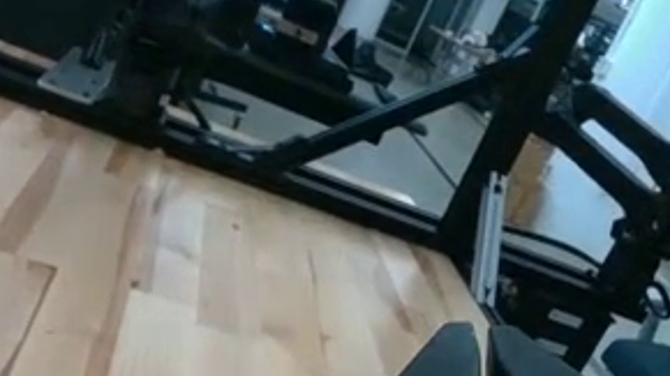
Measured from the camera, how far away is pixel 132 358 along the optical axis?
338 mm

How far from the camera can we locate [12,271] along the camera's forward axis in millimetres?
362

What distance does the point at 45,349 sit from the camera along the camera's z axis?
0.323 meters

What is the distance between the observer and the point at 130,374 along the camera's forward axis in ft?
1.077

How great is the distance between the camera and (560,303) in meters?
0.862

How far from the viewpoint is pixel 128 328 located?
1.162 feet

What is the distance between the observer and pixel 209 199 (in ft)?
1.660
